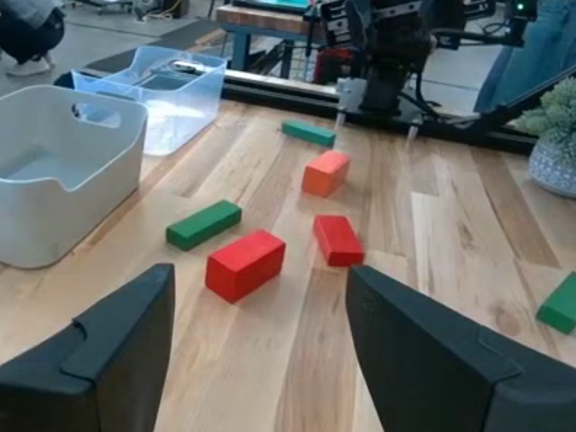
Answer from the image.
If the robot pushed the green block at (x=573, y=297) sideways toward the red block at (x=246, y=262), would it push to the right or left, as seen by the camera? Answer in JSON.
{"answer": "left"}

After a 90-degree counterclockwise rotation of the image, is the green block at (x=573, y=297) positioned above or below the red block at (x=246, y=262)? Answer in JSON.
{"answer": "above"}

If you covered the half of the photo that doesn't show the white bin at (x=40, y=189), which half would stay visible, right or left? Answer in JSON.
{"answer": "left"}

To set a sponge in the same half of the image as the white bin at (x=40, y=189), should the robot put it in the left or right half? Answer in JSON.
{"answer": "left"}

